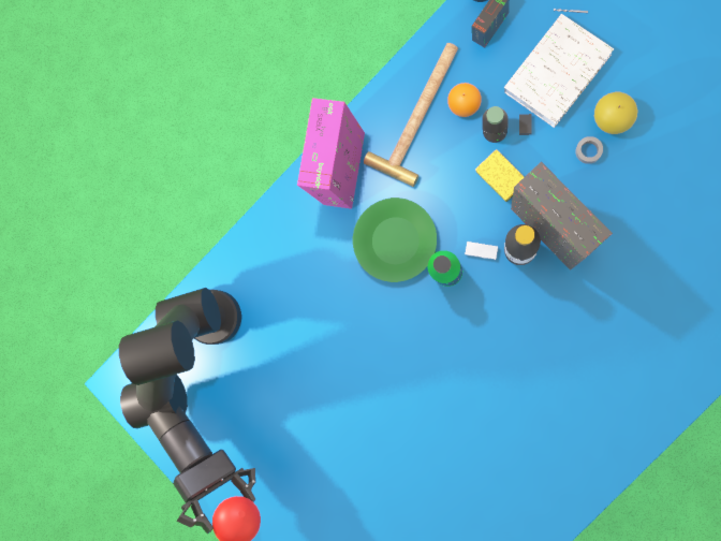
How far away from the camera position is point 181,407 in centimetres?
139.5

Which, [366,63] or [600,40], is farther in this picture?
[366,63]

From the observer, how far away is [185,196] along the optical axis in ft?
8.143

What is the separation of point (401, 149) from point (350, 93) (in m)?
1.005

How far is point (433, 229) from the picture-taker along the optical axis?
1448 millimetres

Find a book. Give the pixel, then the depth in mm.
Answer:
(558, 70), 1421 mm

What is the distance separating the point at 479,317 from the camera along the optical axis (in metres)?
1.441

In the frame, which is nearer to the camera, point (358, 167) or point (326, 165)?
point (326, 165)

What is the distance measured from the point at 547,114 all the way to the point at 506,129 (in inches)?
3.25

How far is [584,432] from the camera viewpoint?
54.77 inches

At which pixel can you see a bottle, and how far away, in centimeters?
[521, 244], 122.1 centimeters

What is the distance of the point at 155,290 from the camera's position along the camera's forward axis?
8.118ft

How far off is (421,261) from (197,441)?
532mm

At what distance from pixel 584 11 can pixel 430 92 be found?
1.092 ft

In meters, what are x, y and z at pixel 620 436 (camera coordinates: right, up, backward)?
(0.479, -0.305, -1.379)

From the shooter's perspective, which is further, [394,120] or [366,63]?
[366,63]

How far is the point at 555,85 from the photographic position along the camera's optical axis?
142.0 cm

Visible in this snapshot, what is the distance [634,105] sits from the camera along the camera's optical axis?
1365mm

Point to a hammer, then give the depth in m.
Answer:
[413,125], 1.468 m

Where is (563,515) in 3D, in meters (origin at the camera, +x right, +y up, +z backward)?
(0.376, -0.453, -1.386)

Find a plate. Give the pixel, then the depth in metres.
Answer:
[394, 239], 1.478 metres
